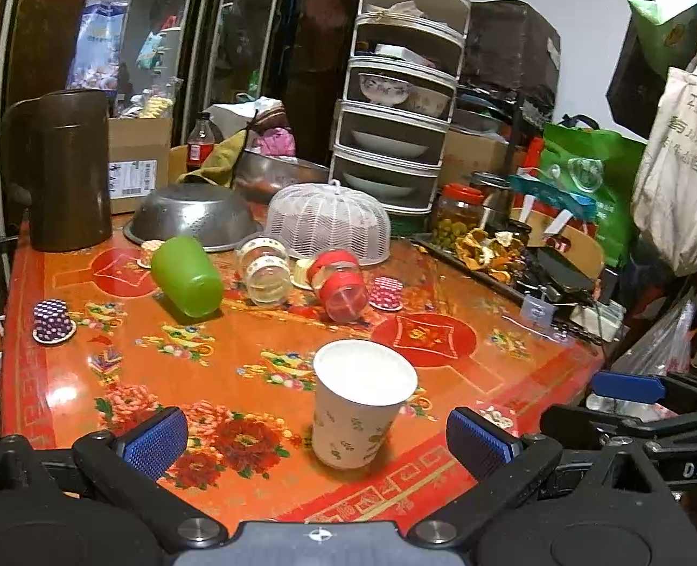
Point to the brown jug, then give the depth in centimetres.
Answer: [68, 190], 48 cm
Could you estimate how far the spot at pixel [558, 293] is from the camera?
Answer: 62 cm.
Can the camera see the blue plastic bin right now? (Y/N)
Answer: N.
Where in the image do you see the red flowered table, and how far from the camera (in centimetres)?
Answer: [262, 346], 40 cm
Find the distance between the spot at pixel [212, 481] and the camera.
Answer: 24 cm.
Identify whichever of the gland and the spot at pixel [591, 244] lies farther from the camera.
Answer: I can't spot any gland.
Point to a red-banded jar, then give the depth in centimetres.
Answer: [340, 287], 44 cm
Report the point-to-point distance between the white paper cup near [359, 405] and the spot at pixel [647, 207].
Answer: 74 cm.
